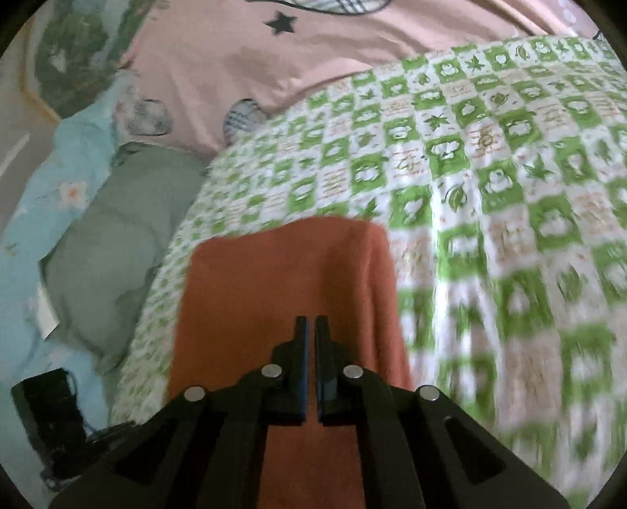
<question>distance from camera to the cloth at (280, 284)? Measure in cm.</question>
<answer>I'd say 18.9 cm.</answer>
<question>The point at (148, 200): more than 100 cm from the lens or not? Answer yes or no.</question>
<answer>no</answer>
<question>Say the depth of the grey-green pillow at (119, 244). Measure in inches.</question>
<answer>It's 15.8 in away.</answer>
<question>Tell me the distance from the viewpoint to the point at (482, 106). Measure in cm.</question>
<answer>The point at (482, 106) sits about 17.1 cm away.</answer>
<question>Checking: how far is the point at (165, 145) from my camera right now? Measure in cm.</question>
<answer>The camera is 50.9 cm from the point at (165, 145).</answer>
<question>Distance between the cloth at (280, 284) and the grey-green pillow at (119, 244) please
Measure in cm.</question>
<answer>About 44.0 cm apart.</answer>
